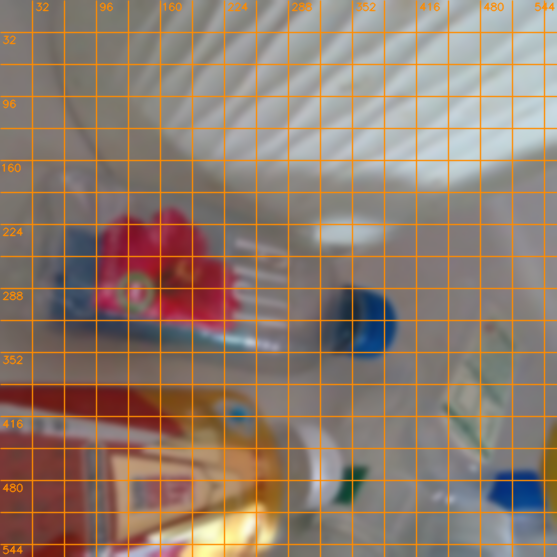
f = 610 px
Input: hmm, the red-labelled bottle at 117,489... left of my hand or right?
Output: left
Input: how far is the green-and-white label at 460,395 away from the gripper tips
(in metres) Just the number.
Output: 0.185
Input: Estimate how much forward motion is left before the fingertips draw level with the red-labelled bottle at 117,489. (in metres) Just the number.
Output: 0.043
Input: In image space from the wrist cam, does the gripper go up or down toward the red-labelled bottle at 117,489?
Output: down
